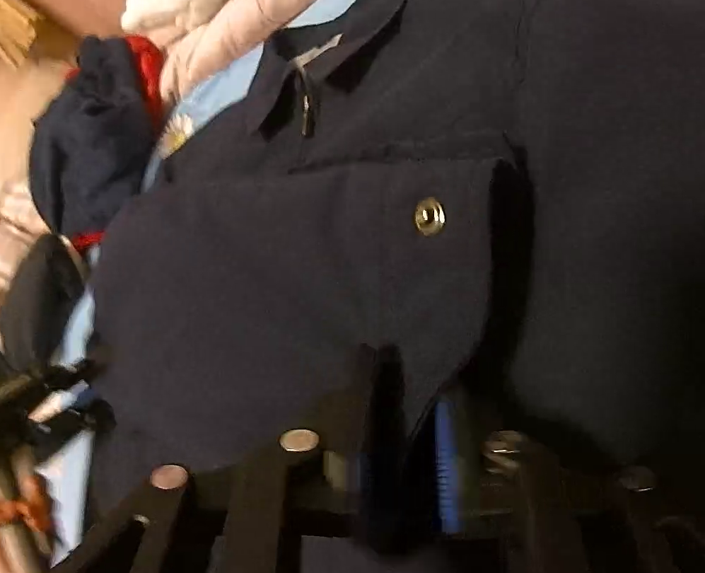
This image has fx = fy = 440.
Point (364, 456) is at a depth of 81 mm.
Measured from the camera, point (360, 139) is 181 mm away.
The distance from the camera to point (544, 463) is 72 mm.
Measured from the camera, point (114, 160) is 503 mm away.
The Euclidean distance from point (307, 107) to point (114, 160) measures 395 mm.
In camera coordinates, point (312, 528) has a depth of 73 mm.
